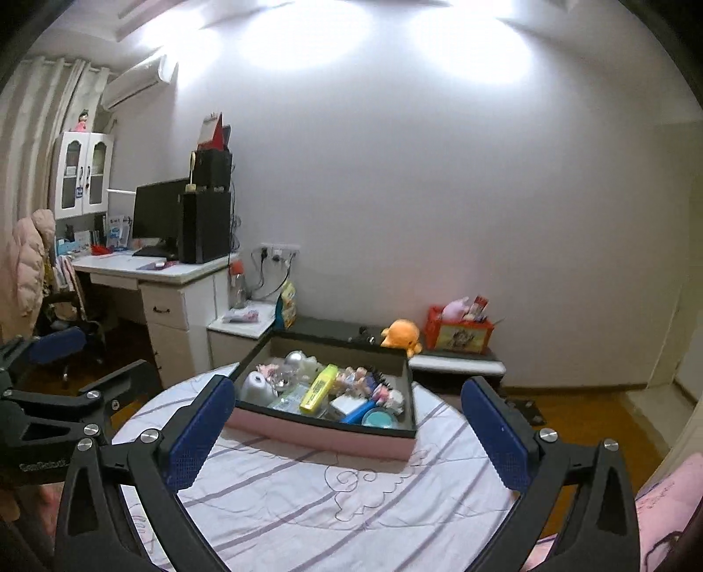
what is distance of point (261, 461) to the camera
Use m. around 0.290 meters
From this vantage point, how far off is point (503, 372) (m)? around 1.087 meters
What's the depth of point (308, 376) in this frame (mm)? around 438 millimeters
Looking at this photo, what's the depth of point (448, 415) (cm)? around 39.9 centimeters
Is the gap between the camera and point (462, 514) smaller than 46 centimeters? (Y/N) Y
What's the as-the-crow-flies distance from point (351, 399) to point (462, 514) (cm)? around 23.8 centimeters
